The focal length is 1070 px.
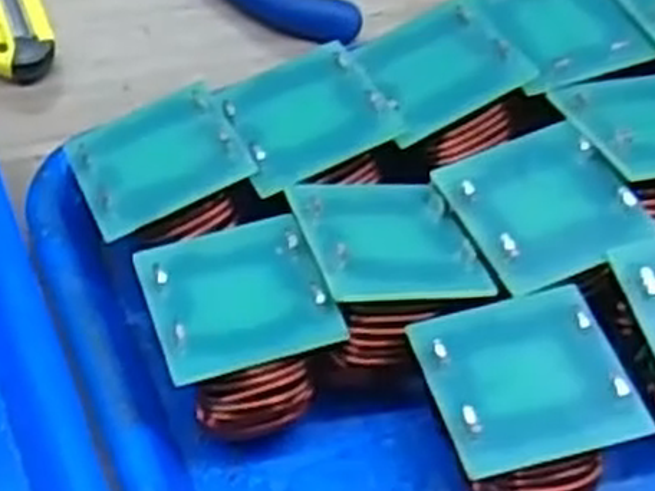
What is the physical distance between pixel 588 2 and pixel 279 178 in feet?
0.396

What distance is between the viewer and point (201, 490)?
29.7 centimetres

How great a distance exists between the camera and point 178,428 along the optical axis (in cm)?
31.0

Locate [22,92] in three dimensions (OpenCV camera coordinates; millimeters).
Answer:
(-115, -58, 394)

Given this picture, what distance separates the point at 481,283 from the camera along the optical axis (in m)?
0.293

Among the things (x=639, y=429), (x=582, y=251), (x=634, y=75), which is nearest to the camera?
(x=639, y=429)

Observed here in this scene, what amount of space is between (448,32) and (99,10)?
148mm

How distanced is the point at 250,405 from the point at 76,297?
0.061 metres

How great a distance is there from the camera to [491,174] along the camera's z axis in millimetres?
312

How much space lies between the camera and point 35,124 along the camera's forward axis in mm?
389

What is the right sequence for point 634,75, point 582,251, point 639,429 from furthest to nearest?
point 634,75, point 582,251, point 639,429

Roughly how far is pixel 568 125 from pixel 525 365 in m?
0.082

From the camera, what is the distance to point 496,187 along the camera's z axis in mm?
309

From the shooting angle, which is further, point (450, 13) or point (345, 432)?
point (450, 13)

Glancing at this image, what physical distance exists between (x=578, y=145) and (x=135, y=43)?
17.5 cm

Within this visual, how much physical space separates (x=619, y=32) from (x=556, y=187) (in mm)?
63

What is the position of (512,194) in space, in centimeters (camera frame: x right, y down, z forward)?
(5.1, -1.4, 30.8)

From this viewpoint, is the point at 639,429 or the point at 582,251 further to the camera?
the point at 582,251

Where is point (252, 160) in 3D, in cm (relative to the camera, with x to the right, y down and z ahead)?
(-2.2, -2.4, 30.4)

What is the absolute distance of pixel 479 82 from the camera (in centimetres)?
32.8

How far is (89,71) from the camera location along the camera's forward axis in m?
0.398

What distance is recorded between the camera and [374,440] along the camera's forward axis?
309 mm

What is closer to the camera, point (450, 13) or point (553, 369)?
point (553, 369)
